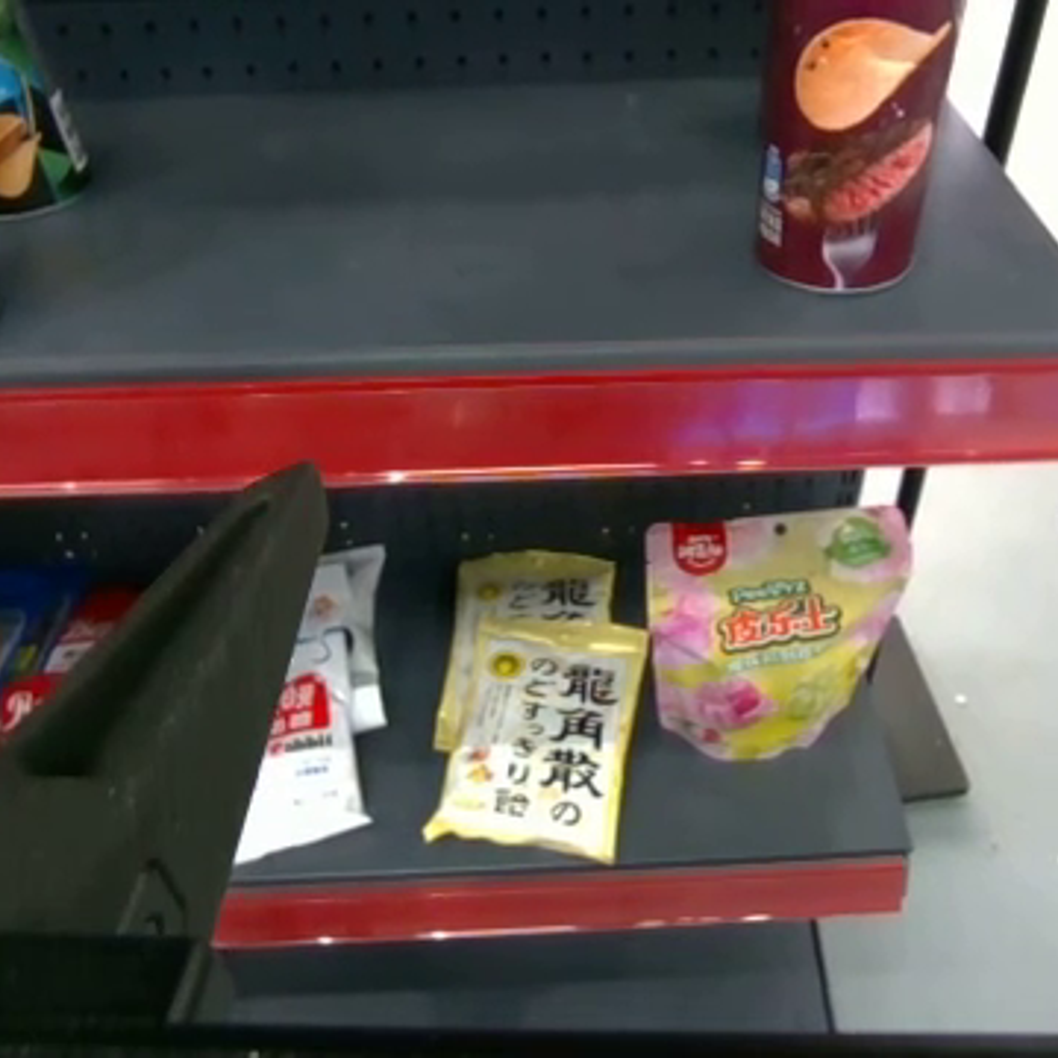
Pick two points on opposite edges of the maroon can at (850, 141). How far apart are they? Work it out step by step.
Physical size ≈ 6.2 cm
Opposite edges: (763, 131), (929, 151)
Size in the image = √((929 − 763)² + (151 − 131)²) = 167 px
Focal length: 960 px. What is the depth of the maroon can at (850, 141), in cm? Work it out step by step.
Depth = focal length × physical size / size in the image = 960 × 6.2 / 167 = 35.6 cm
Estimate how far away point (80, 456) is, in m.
0.35
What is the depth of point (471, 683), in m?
0.76
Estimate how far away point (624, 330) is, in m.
0.36
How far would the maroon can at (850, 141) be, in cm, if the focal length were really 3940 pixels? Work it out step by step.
Depth = focal length × physical size / size in the image = 3940 × 6.2 / 167 = 146.3 cm
